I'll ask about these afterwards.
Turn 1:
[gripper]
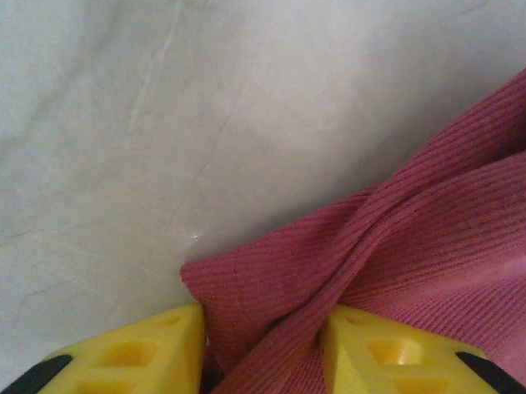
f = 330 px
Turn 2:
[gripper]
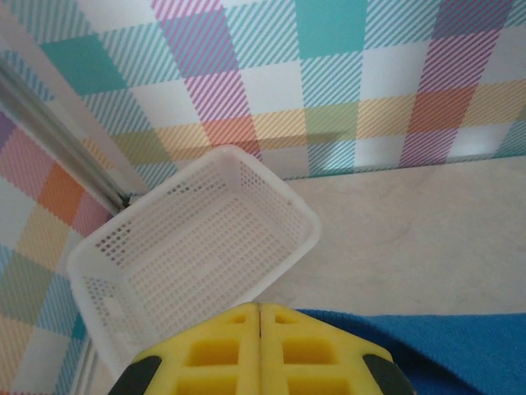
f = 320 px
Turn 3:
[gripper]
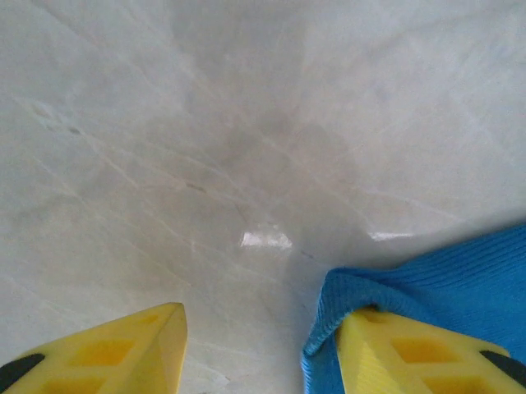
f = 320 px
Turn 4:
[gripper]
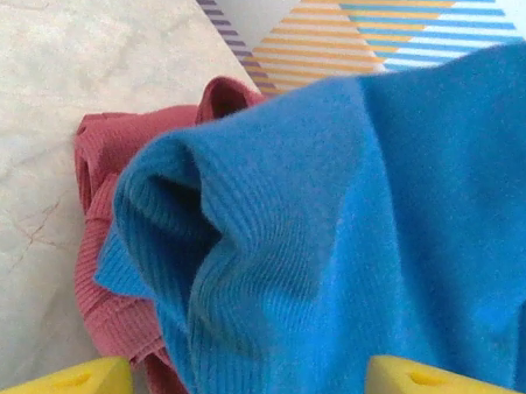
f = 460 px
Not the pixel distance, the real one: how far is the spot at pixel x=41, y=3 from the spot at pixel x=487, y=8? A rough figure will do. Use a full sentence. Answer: The direct distance between the spot at pixel x=41, y=3 and the spot at pixel x=487, y=8 works out to 304mm.
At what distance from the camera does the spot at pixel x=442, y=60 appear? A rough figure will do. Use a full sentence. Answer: The picture puts the spot at pixel x=442, y=60 at a depth of 366mm.
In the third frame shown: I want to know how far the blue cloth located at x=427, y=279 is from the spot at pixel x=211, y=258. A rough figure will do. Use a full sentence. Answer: The vector from the blue cloth located at x=427, y=279 to the spot at pixel x=211, y=258 has a length of 68mm.
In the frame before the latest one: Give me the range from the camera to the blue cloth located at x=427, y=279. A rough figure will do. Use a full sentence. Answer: The blue cloth located at x=427, y=279 sits 102mm from the camera.
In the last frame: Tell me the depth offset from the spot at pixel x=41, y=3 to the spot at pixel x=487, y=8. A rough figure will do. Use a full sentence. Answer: Relative to the camera, the spot at pixel x=487, y=8 is deeper than the spot at pixel x=41, y=3 by 109mm.
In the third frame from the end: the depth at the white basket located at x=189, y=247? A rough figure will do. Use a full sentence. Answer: The depth at the white basket located at x=189, y=247 is 604mm.
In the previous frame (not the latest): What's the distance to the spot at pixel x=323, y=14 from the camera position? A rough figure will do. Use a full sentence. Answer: Relative to the camera, the spot at pixel x=323, y=14 sits at a depth of 70mm.
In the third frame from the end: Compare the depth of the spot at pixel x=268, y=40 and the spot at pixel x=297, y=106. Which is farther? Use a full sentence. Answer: As for the spot at pixel x=268, y=40 and the spot at pixel x=297, y=106, the farther away is the spot at pixel x=297, y=106.
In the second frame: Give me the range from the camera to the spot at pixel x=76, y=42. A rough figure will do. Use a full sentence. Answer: The estimated depth of the spot at pixel x=76, y=42 from the camera is 435mm.
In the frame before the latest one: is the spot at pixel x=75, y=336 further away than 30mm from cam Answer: yes
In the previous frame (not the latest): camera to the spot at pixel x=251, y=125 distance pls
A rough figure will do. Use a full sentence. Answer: Looking through the camera, the spot at pixel x=251, y=125 is about 80mm away.
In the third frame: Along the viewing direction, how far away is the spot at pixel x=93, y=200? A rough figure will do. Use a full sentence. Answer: From the lens, the spot at pixel x=93, y=200 is about 86mm away.
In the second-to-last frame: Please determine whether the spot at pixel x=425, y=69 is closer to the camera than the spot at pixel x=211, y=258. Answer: yes
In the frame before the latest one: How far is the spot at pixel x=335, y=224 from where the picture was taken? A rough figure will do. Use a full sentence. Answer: The range from the camera to the spot at pixel x=335, y=224 is 94mm.
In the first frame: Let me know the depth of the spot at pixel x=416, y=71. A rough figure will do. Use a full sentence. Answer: Measured from the camera, the spot at pixel x=416, y=71 is 80mm away.
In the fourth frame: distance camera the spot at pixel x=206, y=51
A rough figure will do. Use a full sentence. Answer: The spot at pixel x=206, y=51 lies at roughly 340mm from the camera.
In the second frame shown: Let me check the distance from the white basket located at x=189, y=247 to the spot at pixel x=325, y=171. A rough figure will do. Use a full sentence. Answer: The 3D distance between the white basket located at x=189, y=247 and the spot at pixel x=325, y=171 comes to 307mm.
